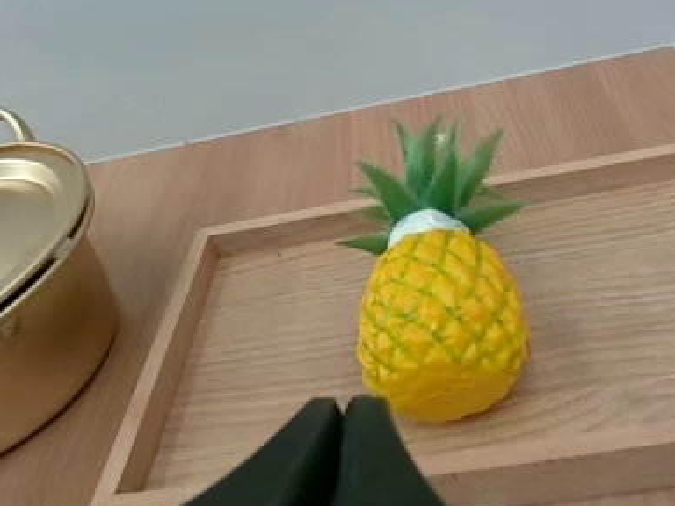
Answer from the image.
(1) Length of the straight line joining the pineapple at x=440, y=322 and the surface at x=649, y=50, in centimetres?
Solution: 32.1 centimetres
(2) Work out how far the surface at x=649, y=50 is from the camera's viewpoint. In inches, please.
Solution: 16.8 inches
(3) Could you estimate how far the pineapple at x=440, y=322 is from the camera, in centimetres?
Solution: 20.8 centimetres
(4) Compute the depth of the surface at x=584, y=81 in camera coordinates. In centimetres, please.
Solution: 41.7 centimetres
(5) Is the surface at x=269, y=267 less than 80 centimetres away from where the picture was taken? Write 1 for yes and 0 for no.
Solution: 1
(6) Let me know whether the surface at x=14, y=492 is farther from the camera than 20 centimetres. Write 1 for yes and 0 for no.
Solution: 1
